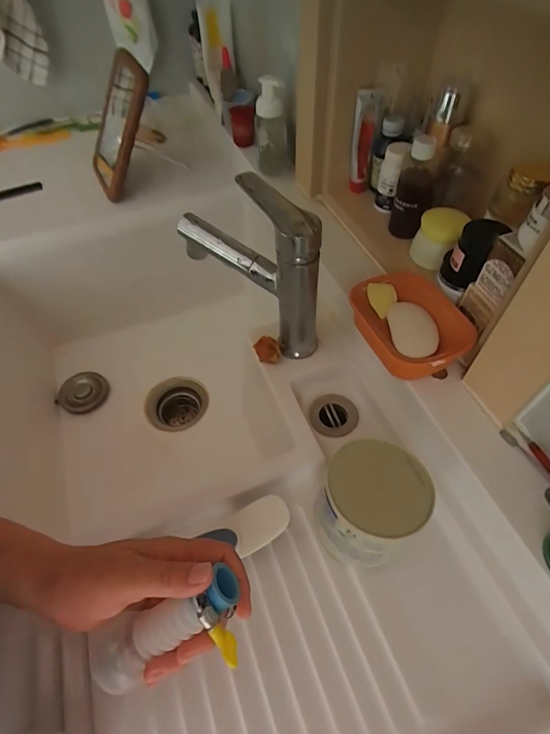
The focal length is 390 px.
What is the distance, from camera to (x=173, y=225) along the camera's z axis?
0.666 meters

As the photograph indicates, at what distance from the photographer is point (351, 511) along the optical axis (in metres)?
0.318

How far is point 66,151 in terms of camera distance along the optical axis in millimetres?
807

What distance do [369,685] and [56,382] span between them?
0.669m

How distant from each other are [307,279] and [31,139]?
0.833 meters

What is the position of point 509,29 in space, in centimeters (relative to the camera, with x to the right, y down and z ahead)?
(28.0, -40.3, 46.4)

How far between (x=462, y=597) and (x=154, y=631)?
264mm

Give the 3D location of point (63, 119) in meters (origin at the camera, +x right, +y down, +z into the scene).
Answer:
(-0.466, -0.543, 0.855)

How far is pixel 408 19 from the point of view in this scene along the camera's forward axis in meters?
0.450

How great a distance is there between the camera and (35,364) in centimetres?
70.1

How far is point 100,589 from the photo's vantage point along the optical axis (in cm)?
24.1

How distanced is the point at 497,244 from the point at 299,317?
0.213 meters

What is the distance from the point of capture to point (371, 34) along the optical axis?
0.453 metres

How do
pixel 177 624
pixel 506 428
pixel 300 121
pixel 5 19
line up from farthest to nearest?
pixel 5 19, pixel 300 121, pixel 506 428, pixel 177 624

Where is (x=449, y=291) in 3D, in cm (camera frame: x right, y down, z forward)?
(19.7, -8.5, 44.0)

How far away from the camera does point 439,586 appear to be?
352mm

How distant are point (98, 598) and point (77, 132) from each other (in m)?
0.936

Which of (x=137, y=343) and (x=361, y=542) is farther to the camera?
(x=137, y=343)

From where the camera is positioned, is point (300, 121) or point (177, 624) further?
point (300, 121)

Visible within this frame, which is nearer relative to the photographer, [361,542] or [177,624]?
[177,624]

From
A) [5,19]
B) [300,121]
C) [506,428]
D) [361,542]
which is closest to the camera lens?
[361,542]

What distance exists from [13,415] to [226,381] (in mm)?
434

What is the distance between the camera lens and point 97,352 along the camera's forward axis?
2.663 ft
